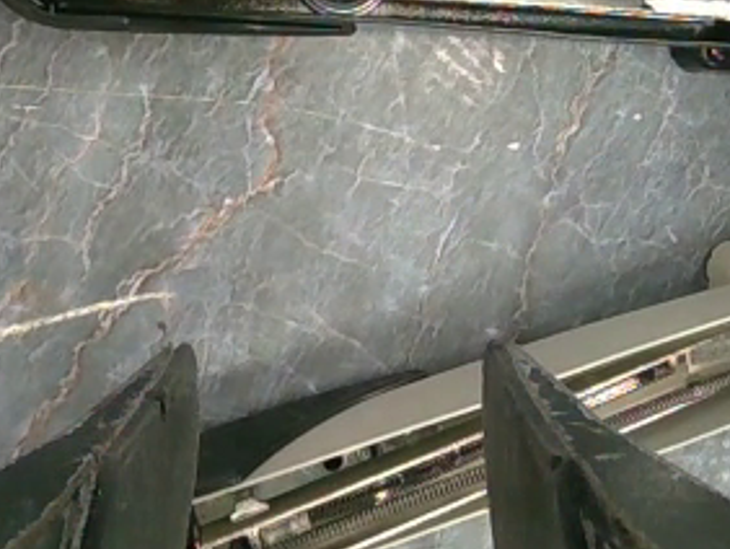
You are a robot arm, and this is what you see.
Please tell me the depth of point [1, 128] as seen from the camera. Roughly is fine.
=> 18 centimeters
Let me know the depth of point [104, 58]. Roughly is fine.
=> 18 centimeters
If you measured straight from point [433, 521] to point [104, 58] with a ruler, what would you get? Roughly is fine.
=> 10 centimeters
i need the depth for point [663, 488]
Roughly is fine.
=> 9 centimeters
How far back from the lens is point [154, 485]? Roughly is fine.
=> 11 centimeters
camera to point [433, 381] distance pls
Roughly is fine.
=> 20 centimeters
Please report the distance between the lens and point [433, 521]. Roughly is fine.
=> 19 centimeters
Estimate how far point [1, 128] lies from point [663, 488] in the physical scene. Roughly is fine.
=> 13 centimeters
